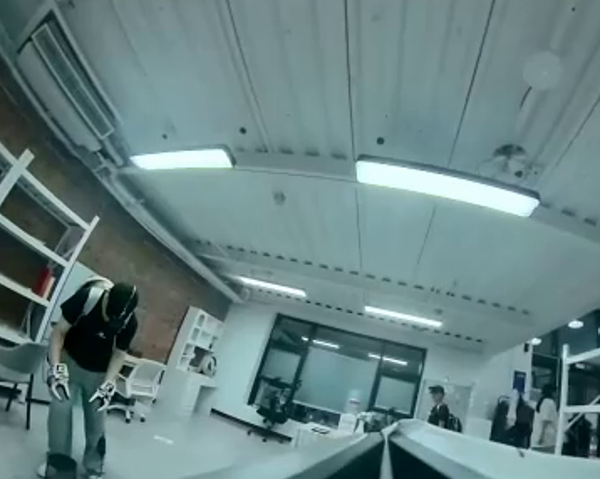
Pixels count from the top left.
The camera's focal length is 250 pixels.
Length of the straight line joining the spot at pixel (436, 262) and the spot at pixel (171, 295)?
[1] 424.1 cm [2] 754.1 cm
[1]

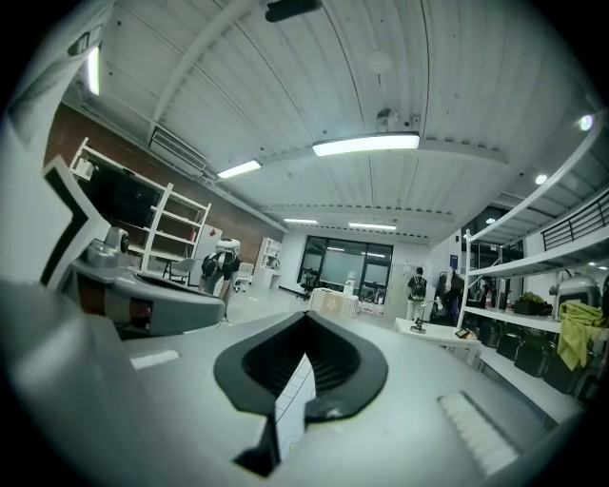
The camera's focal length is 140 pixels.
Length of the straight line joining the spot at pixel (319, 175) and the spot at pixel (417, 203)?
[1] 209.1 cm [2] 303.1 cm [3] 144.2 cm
[1]

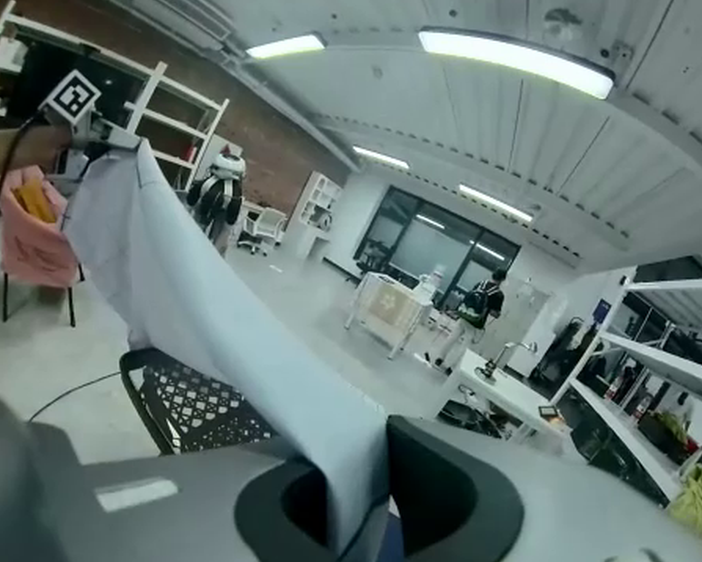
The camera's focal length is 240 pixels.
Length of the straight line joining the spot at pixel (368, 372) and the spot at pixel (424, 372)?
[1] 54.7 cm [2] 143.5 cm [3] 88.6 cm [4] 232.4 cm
[3]

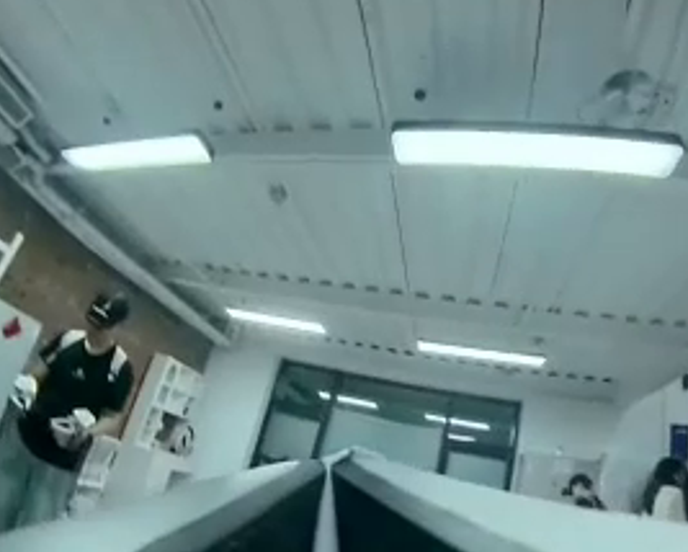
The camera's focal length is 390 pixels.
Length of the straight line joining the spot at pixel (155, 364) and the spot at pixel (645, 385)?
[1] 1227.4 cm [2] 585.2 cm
[2]

